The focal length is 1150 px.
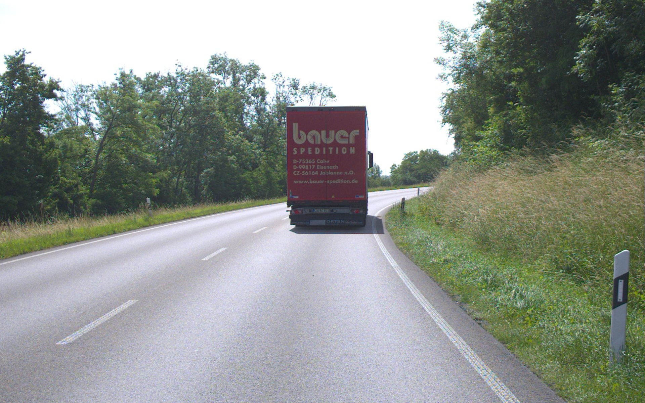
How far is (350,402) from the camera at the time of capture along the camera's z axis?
8046 mm

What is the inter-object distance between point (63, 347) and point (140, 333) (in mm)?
1012

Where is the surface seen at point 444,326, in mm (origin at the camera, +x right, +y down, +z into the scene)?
(1326, 1368, 12245)

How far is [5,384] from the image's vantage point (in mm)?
8756

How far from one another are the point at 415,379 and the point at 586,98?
100ft

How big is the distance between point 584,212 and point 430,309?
443 centimetres

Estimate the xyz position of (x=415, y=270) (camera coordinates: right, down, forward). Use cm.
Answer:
(163, 125, 1983)

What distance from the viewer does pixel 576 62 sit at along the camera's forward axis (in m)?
30.6

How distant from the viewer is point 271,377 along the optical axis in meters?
9.20

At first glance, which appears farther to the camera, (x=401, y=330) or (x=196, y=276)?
(x=196, y=276)

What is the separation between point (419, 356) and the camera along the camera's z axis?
10.2 m

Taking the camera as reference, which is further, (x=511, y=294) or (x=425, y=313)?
(x=511, y=294)

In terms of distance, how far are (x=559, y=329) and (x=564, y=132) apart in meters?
22.9

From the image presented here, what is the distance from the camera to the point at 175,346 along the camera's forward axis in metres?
10.8

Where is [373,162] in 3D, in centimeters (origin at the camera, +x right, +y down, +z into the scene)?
(166, -108, 3596)

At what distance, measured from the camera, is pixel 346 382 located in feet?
28.9

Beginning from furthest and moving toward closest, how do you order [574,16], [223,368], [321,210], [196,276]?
[321,210], [574,16], [196,276], [223,368]

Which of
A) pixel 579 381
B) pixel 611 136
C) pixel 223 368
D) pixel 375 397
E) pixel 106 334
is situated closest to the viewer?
pixel 375 397

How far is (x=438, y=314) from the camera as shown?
13.4 meters

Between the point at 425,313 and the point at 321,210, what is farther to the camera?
the point at 321,210

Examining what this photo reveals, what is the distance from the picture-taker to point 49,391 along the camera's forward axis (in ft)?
27.7

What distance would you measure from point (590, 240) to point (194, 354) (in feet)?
29.3

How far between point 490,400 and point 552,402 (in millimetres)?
435
